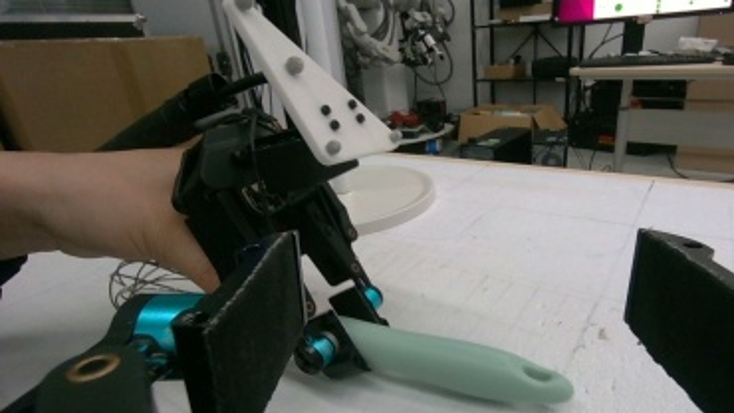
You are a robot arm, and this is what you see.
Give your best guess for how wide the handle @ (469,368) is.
Somewhere near 2.3 centimeters.
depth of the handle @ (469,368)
Approximately 20.5 centimeters.
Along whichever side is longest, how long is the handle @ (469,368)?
It measures roughly 11.0 centimeters.
